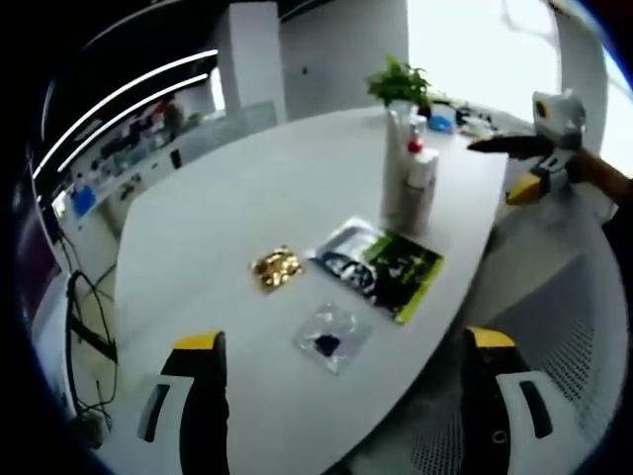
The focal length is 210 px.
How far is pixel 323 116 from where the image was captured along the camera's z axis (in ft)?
3.83

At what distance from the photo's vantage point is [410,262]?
265 mm

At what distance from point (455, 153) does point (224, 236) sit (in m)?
0.72

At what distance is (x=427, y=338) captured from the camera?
0.629 ft

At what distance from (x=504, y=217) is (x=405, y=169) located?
22.4cm

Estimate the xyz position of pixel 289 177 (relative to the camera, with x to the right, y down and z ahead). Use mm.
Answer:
(-115, -161, 488)

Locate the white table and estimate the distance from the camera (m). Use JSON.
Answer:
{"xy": [227, 197], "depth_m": 0.453}

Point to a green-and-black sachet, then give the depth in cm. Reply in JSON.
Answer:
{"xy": [381, 269], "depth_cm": 26.1}

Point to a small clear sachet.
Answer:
(331,339)

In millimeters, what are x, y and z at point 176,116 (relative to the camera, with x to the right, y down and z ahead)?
(-2581, -2056, 2171)

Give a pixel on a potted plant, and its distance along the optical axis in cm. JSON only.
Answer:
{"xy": [398, 84], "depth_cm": 79.2}

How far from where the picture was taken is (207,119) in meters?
3.51

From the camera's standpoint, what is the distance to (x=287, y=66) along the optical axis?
230.0 centimetres

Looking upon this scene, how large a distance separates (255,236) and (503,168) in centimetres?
77.1

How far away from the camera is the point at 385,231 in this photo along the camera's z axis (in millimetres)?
315

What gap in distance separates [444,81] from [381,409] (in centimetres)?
241.0

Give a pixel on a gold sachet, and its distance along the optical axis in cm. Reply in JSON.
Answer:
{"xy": [275, 267], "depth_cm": 28.2}

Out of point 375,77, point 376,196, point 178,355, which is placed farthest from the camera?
point 375,77

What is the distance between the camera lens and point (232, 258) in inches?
11.81

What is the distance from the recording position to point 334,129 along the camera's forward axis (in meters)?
0.85

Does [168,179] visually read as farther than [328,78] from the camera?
No

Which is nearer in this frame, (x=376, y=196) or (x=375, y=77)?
(x=376, y=196)
